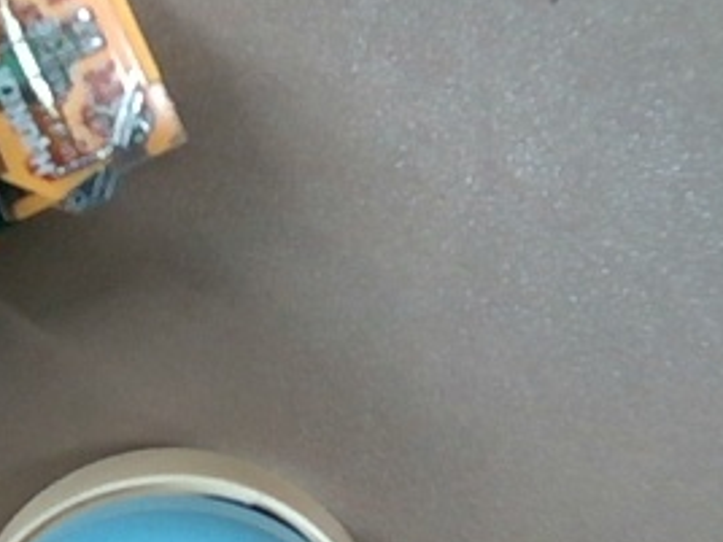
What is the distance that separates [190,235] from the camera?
0.148 m

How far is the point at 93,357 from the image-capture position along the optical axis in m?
0.148

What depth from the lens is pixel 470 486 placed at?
15.7cm

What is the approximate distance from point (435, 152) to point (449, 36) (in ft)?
0.052

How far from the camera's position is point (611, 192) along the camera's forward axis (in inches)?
6.06

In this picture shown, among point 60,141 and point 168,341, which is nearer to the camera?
point 60,141

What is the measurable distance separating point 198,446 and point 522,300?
0.052 meters

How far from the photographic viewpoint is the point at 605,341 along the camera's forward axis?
0.514 ft

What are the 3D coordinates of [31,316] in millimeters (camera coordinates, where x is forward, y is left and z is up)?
(146, 48, -7)

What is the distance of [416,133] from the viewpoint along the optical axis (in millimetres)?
149

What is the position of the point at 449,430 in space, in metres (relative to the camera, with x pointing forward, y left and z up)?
(0.156, -0.013, -0.024)

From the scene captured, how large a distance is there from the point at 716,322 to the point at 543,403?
0.090 feet

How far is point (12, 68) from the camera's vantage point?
0.381 ft

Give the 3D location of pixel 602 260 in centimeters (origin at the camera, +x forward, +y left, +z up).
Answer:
(15.5, -3.4, 0.1)

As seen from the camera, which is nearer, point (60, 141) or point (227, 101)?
point (60, 141)

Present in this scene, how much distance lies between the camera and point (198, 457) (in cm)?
15.0

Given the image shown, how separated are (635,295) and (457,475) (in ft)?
0.121

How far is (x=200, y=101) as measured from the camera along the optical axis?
14.5 centimetres

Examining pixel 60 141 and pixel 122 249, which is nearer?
pixel 60 141
